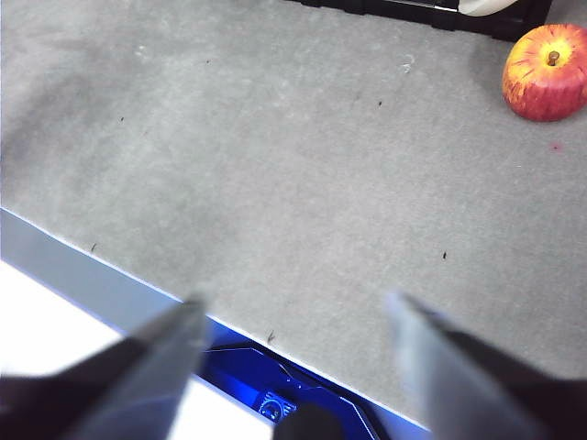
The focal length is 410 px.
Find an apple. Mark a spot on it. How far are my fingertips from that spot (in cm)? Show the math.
Where the fingertips would meet: at (300, 298), depth ≈ 13.4 cm
Apple: at (547, 71), depth ≈ 33.3 cm
Forward = object depth - fingertip depth = 33.3 - 13.4 = 19.9 cm
Right of the fingertips ≈ 19.7 cm
Down from the fingertips ≈ -14.4 cm
Straight-line distance = √(forward² + right² + down²) = √(19.9² + 19.7² + (-14.4)²) = 31.5 cm
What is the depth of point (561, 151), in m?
0.362
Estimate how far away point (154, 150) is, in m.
0.476
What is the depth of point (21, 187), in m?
0.508
